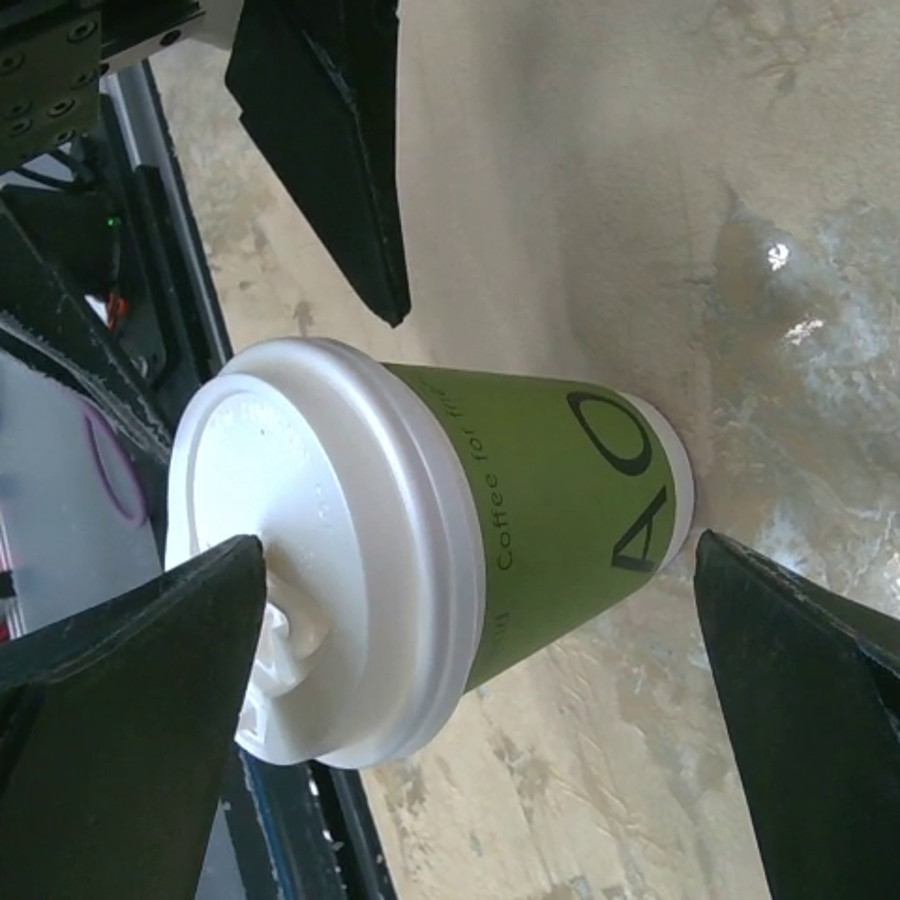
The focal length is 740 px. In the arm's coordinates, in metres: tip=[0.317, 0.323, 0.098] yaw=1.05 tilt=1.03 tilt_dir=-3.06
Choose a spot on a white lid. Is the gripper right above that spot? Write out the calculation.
White lid: at (308, 450)
Spot straight below the gripper: (480, 550)
Error right in the picture ≈ -0.010 m
Error up in the picture ≈ 0.021 m
Picture right, in the arm's axes = (cos(yaw), sin(yaw)) = (cos(1.05), sin(1.05)) = (0.498, 0.867)
Picture up, in the arm's axes = (-sin(yaw), cos(yaw)) = (-0.867, 0.498)
Move = error right × picture right + error up × picture up = -0.010 × (0.498, 0.867) + 0.021 × (-0.867, 0.498) = (-0.023, 0.002) m
Goal = tip + move = (0.317, 0.323) + (-0.023, 0.002) = (0.294, 0.325) m
Length of the move = √((-0.023)² + 0.002²) = 0.023 m
Lined up (within 0.02 m)? 0.023 ≥ 0.02, so no
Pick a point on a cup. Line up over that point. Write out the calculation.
Cup: at (449, 516)
Spot straight below the gripper: (480, 550)
Error right in the picture ≈ 0.011 m (measured in the arm's xy plane; from this camera angle, the point appears left of the landing spot)
Error up in the picture ≈ 0.010 m
Picture right, in the arm's axes = (cos(yaw), sin(yaw)) = (cos(1.05), sin(1.05)) = (0.498, 0.867)
Picture up, in the arm's axes = (-sin(yaw), cos(yaw)) = (-0.867, 0.498)
Move = error right × picture right + error up × picture up = 0.011 × (0.498, 0.867) + 0.010 × (-0.867, 0.498) = (-0.003, 0.015) m
Goal = tip + move = (0.317, 0.323) + (-0.003, 0.015) = (0.314, 0.338) m
Length of the move = √((-0.003)² + 0.015²) = 0.015 m
Lined up to begin with (within 0.02 m)? 0.015 < 0.02, so yes
